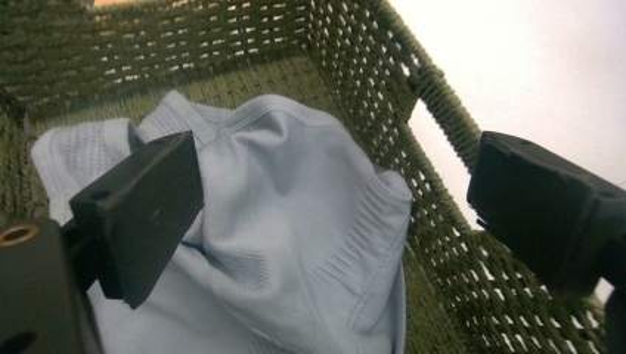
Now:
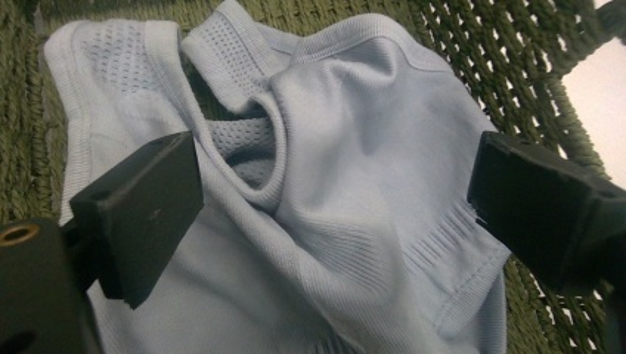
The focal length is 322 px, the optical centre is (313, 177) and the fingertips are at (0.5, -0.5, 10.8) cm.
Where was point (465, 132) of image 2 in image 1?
[351, 168]
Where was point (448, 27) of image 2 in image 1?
[344, 88]
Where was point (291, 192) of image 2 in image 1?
[207, 230]
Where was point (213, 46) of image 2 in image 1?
[160, 128]
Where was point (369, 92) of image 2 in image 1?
[269, 150]
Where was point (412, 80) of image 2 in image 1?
[310, 134]
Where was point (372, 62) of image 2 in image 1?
[272, 128]
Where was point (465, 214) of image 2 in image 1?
[361, 231]
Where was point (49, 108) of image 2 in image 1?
[36, 191]
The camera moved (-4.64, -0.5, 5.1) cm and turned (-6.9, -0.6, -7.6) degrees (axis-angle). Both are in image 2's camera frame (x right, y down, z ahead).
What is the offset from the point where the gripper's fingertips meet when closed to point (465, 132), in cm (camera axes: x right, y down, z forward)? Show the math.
Match in image 1: (351, 168)
Lens distortion: small
Corrected for the turn = (351, 168) rotated by (6.9, 0.6, 7.6) degrees = (358, 134)
Disparity in x = 358 − 465 = -107 px
Pixels from centre = 358 − 313 = 45 px
Depth = (focal length × move right − pixels from centre × move ahead) ÷ disparity = (322 × (-4.64) − 45 × 5.1) ÷ (-107) = (-1494.08 − 229.5) ÷ (-107) = -1723.58 ÷ (-107) = 16.1 cm
Right of the camera = (x − centre x) × depth ÷ focal length = (465 − 313) × 16.1 ÷ 322 = 7.6 cm
Down from the camera = (y − centre y) × depth ÷ focal length = (132 − 177) × 16.1 ÷ 322 = -2.3 cm
Offset = (right, down, depth) − fingertips = (7.6, -2.3, 16.1) − (0.5, -0.5, 10.8) = (7.1, -1.8, 5.3) cm
Between the fingers? no
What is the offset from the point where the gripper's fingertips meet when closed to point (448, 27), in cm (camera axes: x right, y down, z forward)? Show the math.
Match in image 1: (344, 88)
Lens distortion: small
Corrected for the turn = (344, 88) rotated by (6.9, 0.6, 7.6) degrees = (363, 50)
Disparity in x = 363 − 448 = -85 px
Pixels from centre = 363 − 313 = 50 px
Depth = (focal length × move right − pixels from centre × move ahead) ÷ disparity = (322 × (-4.64) − 50 × 5.1) ÷ (-85) = (-1494.08 − 255) ÷ (-85) = -1749.08 ÷ (-85) = 20.6 cm
Right of the camera ≈ 8.7 cm
Down from the camera ≈ -9.7 cm
Offset = (right, down, depth) − fingertips = (8.7, -9.7, 20.6) − (0.5, -0.5, 10.8) = (8.2, -9.2, 9.8) cm
Between the fingers? no
